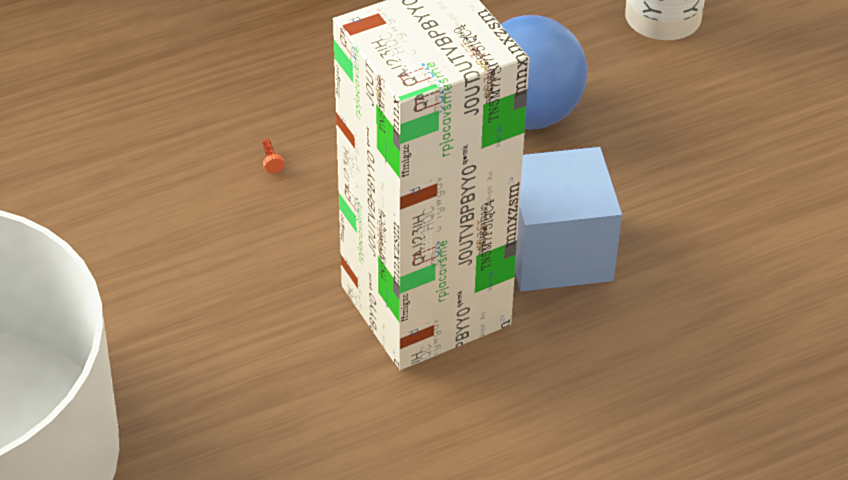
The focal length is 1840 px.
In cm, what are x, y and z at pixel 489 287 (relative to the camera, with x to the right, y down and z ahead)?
(3.4, 2.5, 95.8)

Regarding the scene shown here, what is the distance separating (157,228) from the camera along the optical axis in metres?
1.038

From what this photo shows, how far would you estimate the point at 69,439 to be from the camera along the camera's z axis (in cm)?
84.7

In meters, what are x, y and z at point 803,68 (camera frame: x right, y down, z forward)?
(0.235, -0.106, 1.138)

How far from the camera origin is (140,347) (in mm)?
977

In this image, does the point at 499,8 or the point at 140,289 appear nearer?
the point at 140,289

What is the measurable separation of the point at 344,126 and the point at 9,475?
0.770 ft

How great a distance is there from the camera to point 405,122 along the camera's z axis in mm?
840

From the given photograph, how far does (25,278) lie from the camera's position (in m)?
0.939

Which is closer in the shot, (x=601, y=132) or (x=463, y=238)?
(x=463, y=238)

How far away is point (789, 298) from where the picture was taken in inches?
39.63

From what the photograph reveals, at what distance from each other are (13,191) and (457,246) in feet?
0.947

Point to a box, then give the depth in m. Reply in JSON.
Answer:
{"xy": [429, 170], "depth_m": 0.871}

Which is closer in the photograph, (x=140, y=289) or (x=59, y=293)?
(x=59, y=293)

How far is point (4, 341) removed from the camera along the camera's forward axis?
97.4cm

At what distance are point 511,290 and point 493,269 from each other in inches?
1.00

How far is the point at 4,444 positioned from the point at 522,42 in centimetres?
36.6

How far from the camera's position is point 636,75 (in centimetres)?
113.2
